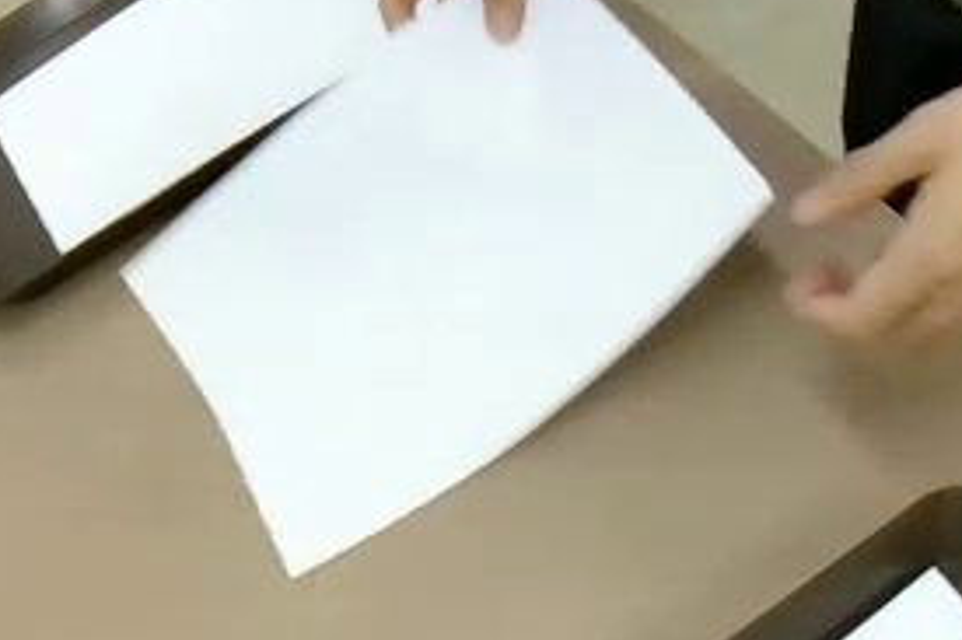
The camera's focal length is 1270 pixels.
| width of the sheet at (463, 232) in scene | 0.294 metres |
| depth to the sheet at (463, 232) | 0.671 metres |
